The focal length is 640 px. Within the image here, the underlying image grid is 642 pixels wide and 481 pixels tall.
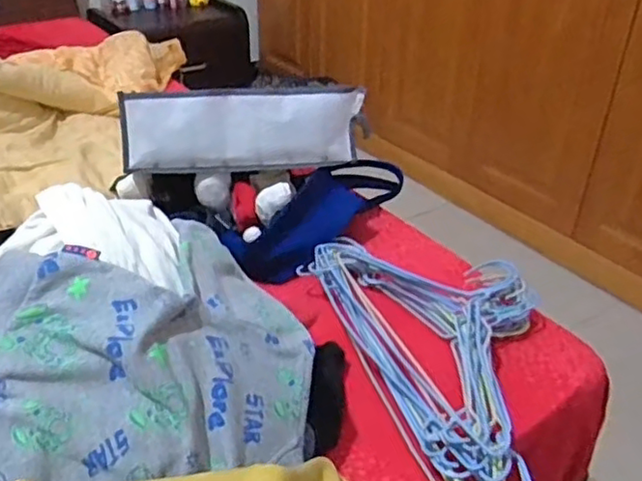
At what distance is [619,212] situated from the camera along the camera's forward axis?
1727 millimetres

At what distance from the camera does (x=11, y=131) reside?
4.283 feet

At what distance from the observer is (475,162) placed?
2.083m

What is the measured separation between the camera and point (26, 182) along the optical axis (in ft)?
3.757

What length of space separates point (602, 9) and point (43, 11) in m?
1.708

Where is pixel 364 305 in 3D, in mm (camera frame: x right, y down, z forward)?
(56, 85, 841)

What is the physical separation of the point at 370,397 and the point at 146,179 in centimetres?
50.5

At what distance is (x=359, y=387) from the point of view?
76.4cm

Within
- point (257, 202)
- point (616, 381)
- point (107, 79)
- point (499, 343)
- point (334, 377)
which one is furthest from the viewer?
point (616, 381)

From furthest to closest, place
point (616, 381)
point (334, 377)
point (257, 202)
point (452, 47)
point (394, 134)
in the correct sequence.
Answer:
point (394, 134), point (452, 47), point (616, 381), point (257, 202), point (334, 377)

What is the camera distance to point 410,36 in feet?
6.831

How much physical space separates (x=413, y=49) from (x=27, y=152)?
129.1cm

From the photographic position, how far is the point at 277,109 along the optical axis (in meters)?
0.942

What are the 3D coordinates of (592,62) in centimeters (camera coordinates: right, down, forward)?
(65.7, -43.4, 159.9)

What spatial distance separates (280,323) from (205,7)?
7.173ft

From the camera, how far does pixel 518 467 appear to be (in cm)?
65.7

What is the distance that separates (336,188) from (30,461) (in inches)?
25.85

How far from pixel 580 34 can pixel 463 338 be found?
1122 millimetres

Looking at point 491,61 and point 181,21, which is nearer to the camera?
point 491,61

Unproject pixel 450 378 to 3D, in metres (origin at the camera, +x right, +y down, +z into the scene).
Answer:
(0.157, 0.168, 0.792)

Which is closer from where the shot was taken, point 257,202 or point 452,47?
point 257,202

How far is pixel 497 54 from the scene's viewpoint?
6.007 feet

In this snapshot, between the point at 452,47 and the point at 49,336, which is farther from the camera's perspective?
the point at 452,47
